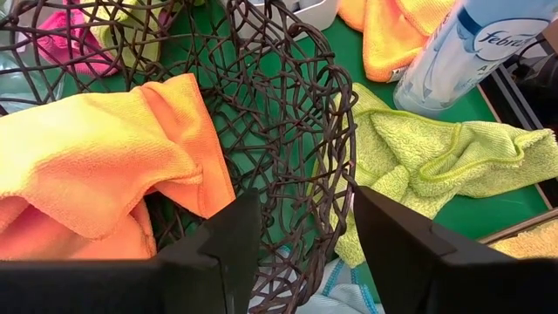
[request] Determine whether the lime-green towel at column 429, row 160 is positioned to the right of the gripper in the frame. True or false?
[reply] true
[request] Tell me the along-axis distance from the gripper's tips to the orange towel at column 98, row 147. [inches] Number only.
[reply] 2.8
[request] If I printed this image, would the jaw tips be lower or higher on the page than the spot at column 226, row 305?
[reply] higher
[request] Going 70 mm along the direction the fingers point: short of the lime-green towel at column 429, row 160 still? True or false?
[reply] true
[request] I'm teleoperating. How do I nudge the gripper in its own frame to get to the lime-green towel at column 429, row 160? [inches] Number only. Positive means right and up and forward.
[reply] (5.3, -1.7, 6.3)
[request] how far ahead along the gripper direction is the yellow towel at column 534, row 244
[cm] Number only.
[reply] 11.2
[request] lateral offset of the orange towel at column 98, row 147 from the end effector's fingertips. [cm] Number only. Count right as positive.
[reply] -12.5
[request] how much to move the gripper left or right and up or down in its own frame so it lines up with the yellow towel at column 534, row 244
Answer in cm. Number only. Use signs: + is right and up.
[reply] (21.7, -10.7)
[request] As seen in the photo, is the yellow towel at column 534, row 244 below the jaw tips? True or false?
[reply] true
